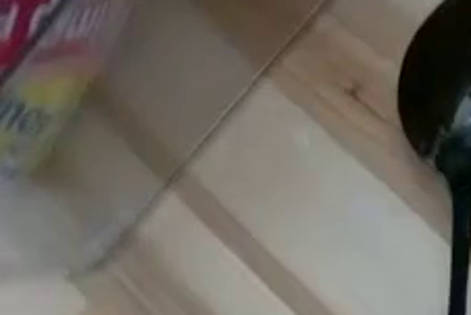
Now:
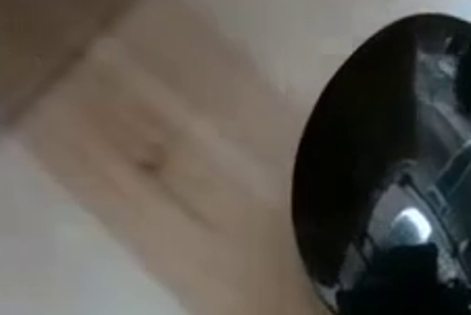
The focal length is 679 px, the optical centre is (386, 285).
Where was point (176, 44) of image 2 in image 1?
[367, 14]
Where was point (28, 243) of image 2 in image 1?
[279, 145]
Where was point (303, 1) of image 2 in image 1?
out of view
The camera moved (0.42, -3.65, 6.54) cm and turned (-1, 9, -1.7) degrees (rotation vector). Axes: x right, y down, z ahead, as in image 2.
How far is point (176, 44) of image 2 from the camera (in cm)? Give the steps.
Match in image 1: (367, 14)
Lens distortion: small
With the camera's turn undone = (367, 14) rotated by (1, -9, 1.7) degrees = (267, -6)
Parallax in x = 267 - 176 = 91 px
Pixels from centre = 267 - 386 = -119 px
Depth = (focal length * move right - pixels from centre * move ahead) / parallax = (679 * 0.42 - (-119) * 6.54) / 91 = (285.18 - (-778.26)) / 91 = 1063.44 / 91 = 11.7 cm
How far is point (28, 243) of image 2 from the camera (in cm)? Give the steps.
Match in image 1: (279, 145)
Lens distortion: small
With the camera's turn undone = (279, 145) rotated by (1, -9, 1.7) degrees = (170, 122)
Parallax in x = 170 - 28 = 142 px
Pixels from centre = 170 - 386 = -216 px
Depth = (focal length * move right - pixels from centre * move ahead) / parallax = (679 * 0.42 - (-216) * 6.54) / 142 = (285.18 - (-1412.64)) / 142 = 1697.82 / 142 = 12.0 cm
